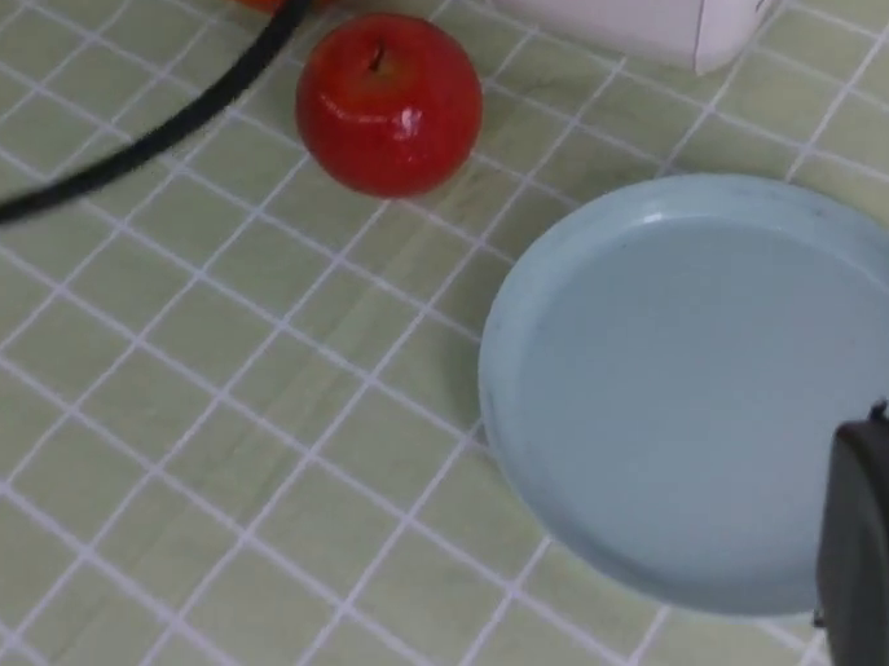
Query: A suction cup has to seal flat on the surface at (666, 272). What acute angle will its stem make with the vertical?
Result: approximately 2°
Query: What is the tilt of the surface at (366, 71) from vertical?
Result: approximately 81°
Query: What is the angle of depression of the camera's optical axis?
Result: approximately 60°
